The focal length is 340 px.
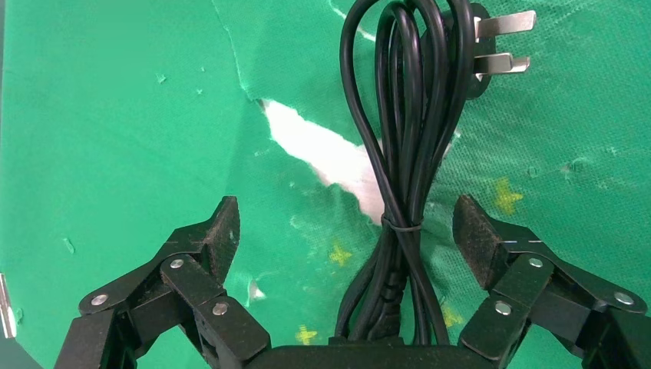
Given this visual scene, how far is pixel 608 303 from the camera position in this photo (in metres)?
0.090

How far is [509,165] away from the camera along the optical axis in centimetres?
15.7

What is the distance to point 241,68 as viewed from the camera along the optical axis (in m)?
0.198

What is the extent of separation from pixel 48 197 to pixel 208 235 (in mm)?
270

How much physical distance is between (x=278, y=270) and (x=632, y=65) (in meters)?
0.205

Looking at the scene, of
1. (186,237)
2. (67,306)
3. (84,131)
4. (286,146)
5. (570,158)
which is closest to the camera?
(186,237)

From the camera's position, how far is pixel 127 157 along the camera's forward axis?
24.9cm

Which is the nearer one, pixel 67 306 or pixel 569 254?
pixel 569 254

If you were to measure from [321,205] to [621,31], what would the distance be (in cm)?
15.5

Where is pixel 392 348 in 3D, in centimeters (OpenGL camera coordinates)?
(1.5, -3.5, -7.3)

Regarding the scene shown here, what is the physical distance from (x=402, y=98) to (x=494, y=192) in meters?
0.066

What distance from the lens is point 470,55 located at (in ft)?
0.398

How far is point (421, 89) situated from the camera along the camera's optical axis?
0.132m

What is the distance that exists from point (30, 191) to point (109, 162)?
0.118 meters

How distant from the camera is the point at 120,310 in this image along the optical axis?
92 mm

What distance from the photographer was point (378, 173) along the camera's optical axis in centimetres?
15.6

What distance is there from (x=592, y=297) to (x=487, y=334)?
0.040m

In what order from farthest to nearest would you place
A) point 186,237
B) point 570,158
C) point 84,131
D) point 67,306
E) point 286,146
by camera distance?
point 67,306 → point 84,131 → point 286,146 → point 570,158 → point 186,237

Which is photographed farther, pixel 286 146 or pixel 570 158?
pixel 286 146

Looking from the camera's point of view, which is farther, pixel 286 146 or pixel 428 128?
pixel 286 146

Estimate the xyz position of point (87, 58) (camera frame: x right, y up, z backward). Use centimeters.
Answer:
(-17.7, 9.7, -24.6)

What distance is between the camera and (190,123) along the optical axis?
0.722 feet

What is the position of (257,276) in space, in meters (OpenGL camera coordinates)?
(-0.047, -0.060, -0.227)
